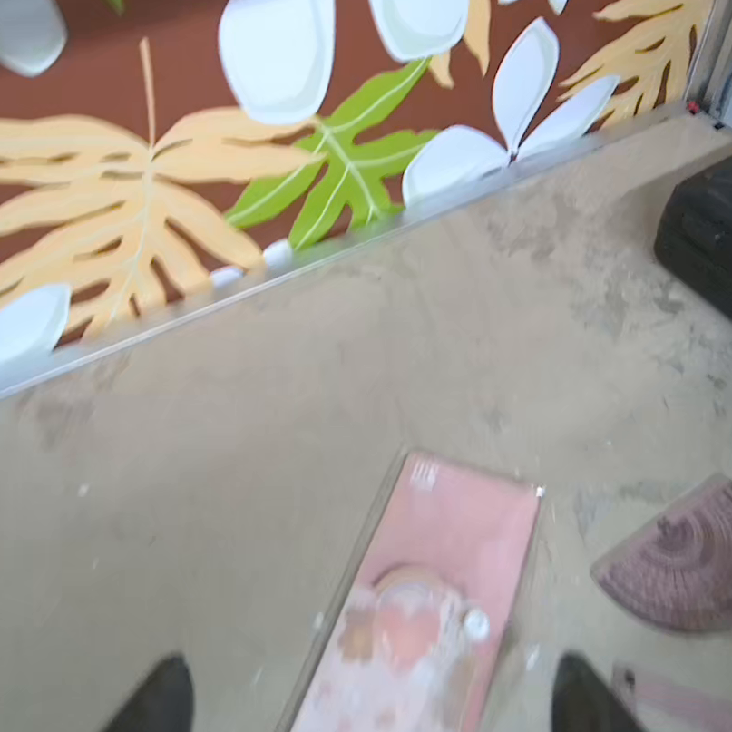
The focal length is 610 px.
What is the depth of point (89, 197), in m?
0.406
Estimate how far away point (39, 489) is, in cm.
36.9
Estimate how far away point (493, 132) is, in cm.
53.8
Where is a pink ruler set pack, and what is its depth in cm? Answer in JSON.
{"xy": [390, 711], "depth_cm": 28.4}
